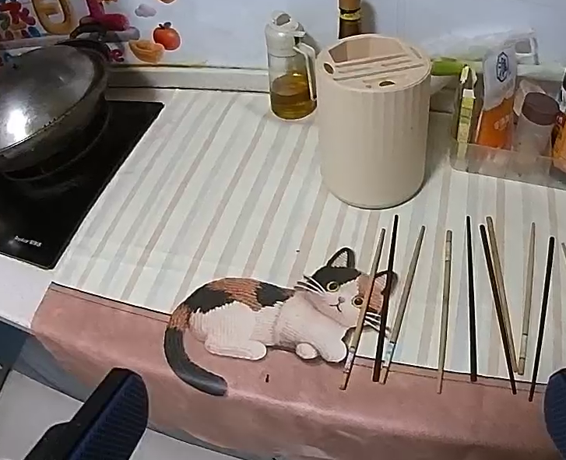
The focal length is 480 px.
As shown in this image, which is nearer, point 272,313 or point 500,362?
point 500,362

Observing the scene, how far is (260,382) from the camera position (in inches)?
20.56

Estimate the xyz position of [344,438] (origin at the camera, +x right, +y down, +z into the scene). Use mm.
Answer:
(66, 242, 513)

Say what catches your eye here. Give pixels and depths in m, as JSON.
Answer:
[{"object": "striped mat", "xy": [201, 184], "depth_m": 0.738}, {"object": "printed cat", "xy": [279, 310], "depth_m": 0.578}, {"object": "cream slotted holder", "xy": [376, 118], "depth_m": 0.540}]

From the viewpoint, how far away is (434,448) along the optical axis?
0.474 meters

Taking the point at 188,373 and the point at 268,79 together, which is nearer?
the point at 188,373

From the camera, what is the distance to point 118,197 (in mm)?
743

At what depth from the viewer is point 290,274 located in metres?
0.613

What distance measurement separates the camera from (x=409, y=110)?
54.3 centimetres

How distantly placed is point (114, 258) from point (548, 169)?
0.659 m

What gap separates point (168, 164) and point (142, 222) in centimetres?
12.6

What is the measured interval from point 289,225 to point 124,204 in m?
0.272

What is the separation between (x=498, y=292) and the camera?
1.809ft

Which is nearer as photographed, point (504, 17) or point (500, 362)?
point (500, 362)

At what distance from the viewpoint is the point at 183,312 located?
59.4 centimetres

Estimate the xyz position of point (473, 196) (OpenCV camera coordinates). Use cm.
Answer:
(27.8, -4.9, 65.6)

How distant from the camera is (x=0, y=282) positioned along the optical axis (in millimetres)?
668

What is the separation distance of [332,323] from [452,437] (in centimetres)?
19.5
